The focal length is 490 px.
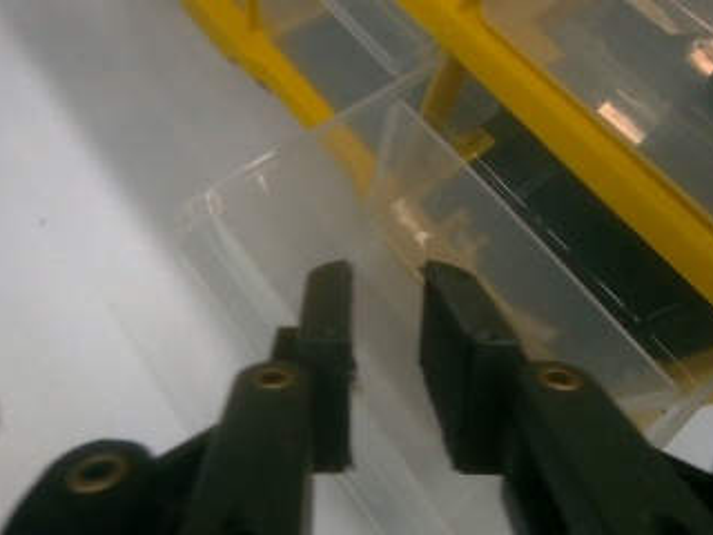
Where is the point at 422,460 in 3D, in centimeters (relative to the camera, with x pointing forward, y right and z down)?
(20.0, 2.7, 8.0)

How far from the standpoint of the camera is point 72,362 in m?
0.196

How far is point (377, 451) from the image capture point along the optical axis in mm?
199

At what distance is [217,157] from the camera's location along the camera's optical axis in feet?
0.805

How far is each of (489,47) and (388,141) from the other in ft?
0.138

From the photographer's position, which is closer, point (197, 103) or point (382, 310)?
point (382, 310)

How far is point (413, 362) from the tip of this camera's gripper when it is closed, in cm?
11.0

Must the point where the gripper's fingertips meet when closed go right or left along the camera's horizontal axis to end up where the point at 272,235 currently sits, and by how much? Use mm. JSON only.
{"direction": "left", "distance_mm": 46}

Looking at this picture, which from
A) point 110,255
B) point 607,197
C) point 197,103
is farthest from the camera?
point 197,103

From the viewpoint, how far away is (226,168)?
9.60 inches

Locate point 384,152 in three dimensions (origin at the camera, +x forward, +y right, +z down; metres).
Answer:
(0.166, 0.009, -0.039)

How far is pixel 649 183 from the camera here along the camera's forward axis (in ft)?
0.397

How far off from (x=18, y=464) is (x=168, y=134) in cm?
16.2

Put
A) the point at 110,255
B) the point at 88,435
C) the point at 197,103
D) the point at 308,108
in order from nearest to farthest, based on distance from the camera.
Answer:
the point at 88,435 → the point at 110,255 → the point at 308,108 → the point at 197,103

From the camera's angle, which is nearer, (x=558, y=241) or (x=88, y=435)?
(x=88, y=435)

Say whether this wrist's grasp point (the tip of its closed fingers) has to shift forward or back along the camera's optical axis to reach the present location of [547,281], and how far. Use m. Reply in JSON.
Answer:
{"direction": "forward", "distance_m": 0.025}

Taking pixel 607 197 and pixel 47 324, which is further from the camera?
pixel 47 324

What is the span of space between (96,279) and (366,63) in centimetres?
15.0

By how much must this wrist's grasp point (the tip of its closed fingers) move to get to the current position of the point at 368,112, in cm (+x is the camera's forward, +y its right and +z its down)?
(3.0, -0.2, -5.4)

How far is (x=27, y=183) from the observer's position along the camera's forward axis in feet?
0.739

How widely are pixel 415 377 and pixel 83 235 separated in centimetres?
16.5

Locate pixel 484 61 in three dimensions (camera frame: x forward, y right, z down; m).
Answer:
(0.138, 0.036, -0.058)

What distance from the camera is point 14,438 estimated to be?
181 mm

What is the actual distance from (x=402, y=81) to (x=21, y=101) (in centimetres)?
21.4

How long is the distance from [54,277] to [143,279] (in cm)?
3.8

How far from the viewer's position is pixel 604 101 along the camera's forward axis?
4.86 inches

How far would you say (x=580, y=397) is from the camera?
64 millimetres
